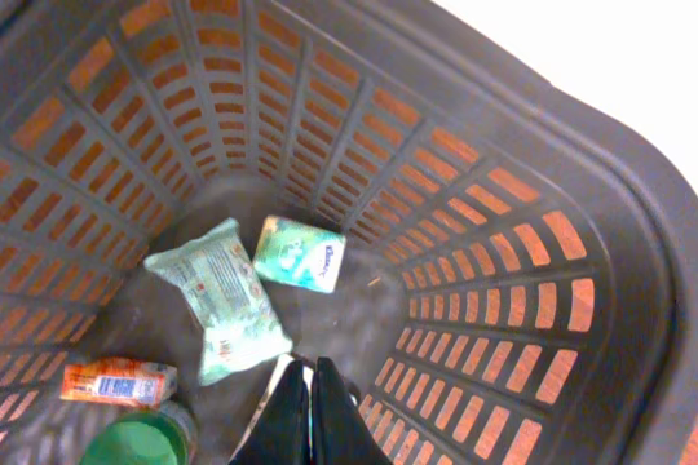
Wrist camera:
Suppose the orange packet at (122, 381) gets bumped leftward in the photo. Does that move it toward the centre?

no

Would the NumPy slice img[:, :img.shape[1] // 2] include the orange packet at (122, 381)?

yes

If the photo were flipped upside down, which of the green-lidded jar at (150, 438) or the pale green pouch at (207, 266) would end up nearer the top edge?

the green-lidded jar

